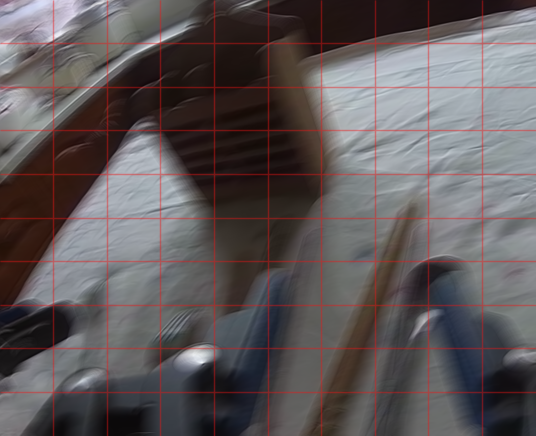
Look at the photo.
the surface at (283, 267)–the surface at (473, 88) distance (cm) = 29
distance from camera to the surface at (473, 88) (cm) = 38
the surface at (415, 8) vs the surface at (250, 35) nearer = surface at (250, 35)
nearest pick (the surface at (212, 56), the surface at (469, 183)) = surface at (469, 183)
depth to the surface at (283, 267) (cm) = 30
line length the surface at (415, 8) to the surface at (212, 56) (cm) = 107
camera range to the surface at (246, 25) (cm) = 33
